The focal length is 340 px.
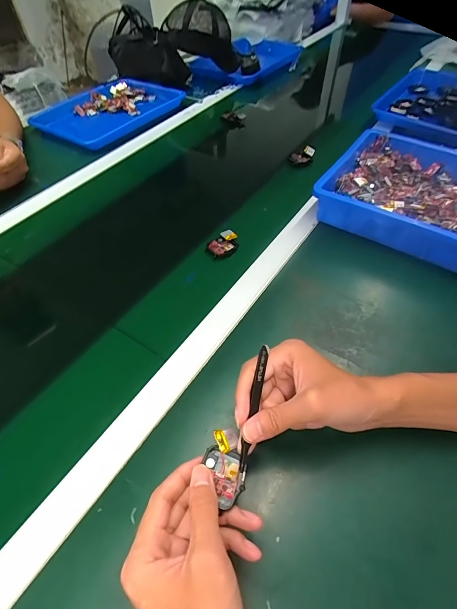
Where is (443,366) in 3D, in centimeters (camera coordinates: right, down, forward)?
(26.1, 7.6, 40.9)

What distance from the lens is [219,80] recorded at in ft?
3.107

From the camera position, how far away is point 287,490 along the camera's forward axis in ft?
1.040

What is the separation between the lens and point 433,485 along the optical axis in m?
0.316

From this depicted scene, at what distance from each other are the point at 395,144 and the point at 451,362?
41.2cm

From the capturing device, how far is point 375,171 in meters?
0.594

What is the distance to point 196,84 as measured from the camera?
1.002 meters

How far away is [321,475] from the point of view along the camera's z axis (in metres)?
0.322

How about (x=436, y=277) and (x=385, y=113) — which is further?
(x=385, y=113)

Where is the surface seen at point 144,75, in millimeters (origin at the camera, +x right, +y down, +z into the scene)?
(-233, -637, 936)

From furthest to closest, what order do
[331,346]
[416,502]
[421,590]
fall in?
[331,346]
[416,502]
[421,590]

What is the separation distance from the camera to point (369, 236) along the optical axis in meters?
0.518

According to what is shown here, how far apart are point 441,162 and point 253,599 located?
26.87 inches

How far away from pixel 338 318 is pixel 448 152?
40.8 centimetres

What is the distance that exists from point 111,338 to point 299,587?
1.053 ft

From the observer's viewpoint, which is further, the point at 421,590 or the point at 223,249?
the point at 223,249

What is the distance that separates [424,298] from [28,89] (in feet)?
7.339

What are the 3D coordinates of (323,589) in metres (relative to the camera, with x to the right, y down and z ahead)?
(0.078, 0.233, 0.275)

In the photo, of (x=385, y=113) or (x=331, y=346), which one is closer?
(x=331, y=346)

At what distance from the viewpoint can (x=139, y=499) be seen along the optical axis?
1.040ft

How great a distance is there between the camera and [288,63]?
102.3 cm

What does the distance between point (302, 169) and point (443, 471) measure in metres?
0.576

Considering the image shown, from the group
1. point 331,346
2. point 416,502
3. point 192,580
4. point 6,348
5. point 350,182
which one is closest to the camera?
point 192,580
